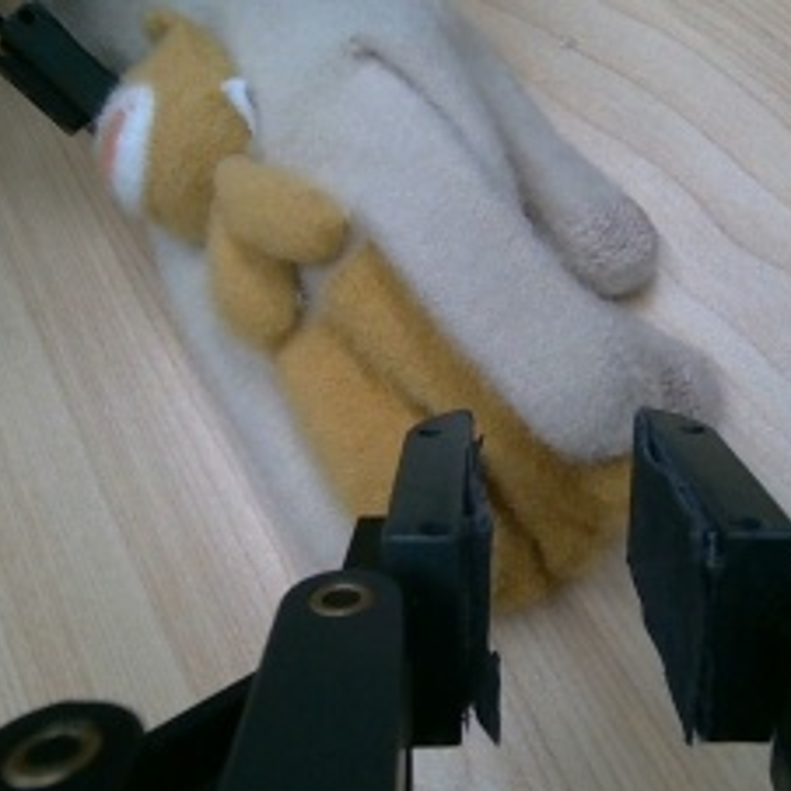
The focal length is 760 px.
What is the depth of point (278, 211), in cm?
13.8
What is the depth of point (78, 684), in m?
0.15
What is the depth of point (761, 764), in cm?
12.8
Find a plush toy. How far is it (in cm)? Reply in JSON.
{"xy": [456, 316], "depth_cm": 13.5}
